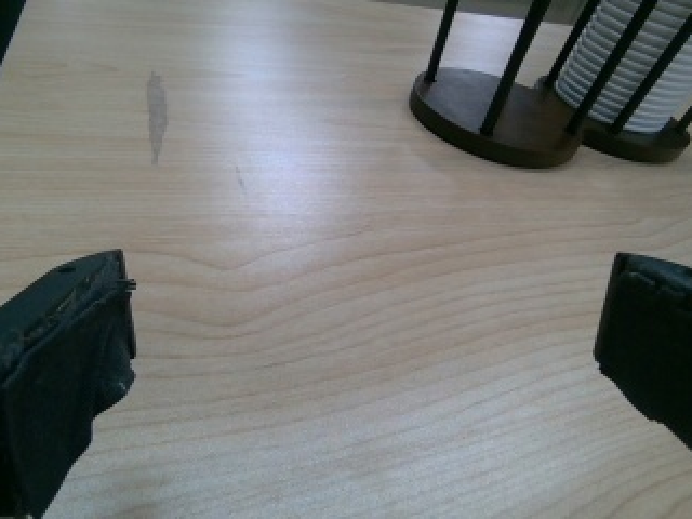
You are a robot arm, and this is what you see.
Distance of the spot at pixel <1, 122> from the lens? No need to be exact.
192 mm.

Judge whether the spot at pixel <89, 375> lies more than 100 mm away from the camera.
No.

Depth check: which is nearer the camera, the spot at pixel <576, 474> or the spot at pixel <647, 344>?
The spot at pixel <647, 344>.

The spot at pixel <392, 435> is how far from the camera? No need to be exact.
131 mm.

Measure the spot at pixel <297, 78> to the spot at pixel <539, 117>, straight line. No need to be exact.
153 mm.

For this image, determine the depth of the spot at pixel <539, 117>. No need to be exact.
299 mm.

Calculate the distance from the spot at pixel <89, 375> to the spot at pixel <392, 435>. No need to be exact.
86 mm.

